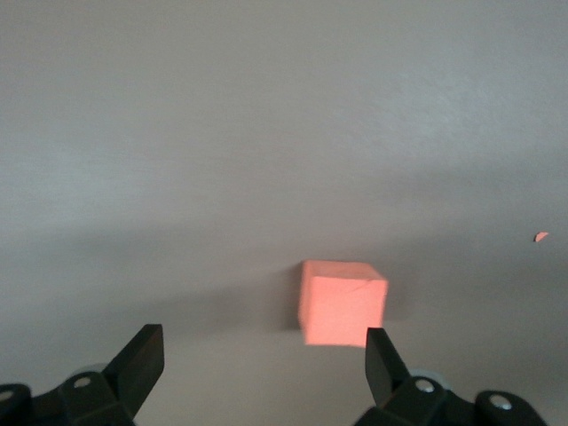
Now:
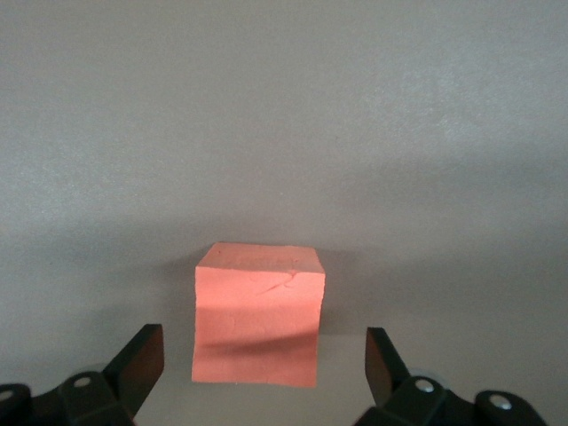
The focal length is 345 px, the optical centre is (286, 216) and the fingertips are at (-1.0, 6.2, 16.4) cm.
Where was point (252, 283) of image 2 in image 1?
[343, 286]
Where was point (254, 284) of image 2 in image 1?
[344, 286]
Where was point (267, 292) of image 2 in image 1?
[353, 291]
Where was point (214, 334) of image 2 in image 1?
[318, 318]
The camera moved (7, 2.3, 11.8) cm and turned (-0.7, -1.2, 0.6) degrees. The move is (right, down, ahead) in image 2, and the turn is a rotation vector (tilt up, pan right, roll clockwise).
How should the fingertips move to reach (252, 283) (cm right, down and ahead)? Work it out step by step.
In image 1: (343, 286)
Lens distortion: small
With the camera's turn undone = (343, 286) rotated by (0.7, 1.2, -0.6) degrees = (351, 281)
Shift in x = 351 - 252 = 99 px
Pixels from centre = 351 - 286 = 65 px
Depth = (focal length * move right - pixels from centre * move ahead) / shift = (345 * 7 - 65 * 11.8) / 99 = (2415 - 767) / 99 = 1648 / 99 = 16.6 cm
Right of the camera = (x - centre x) * depth / focal length = (252 - 286) * 16.6 / 345 = -1.6 cm
Down from the camera = (y - centre y) * depth / focal length = (283 - 216) * 16.6 / 345 = 3.2 cm
Offset = (right, down, depth) - fingertips = (-1.6, 3.2, 16.6) - (-1.0, 6.2, 16.4) = (-0.6, -3.0, 0.2) cm
Between the fingers? no
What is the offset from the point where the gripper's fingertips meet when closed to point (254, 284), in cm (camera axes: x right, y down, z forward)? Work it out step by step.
In image 1: (344, 286)
Lens distortion: small
With the camera's turn undone = (344, 286) rotated by (0.7, 1.2, -0.6) degrees = (352, 281)
Shift in x = 352 - 254 = 98 px
Pixels from centre = 352 - 286 = 66 px
Depth = (focal length * move right - pixels from centre * move ahead) / shift = (345 * 7 - 66 * 11.8) / 98 = (2415 - 778.8) / 98 = 1636.2 / 98 = 16.7 cm
Right of the camera = (x - centre x) * depth / focal length = (254 - 286) * 16.7 / 345 = -1.5 cm
Down from the camera = (y - centre y) * depth / focal length = (284 - 216) * 16.7 / 345 = 3.3 cm
Offset = (right, down, depth) - fingertips = (-1.5, 3.3, 16.7) - (-1.0, 6.2, 16.4) = (-0.5, -2.9, 0.3) cm
Between the fingers? no
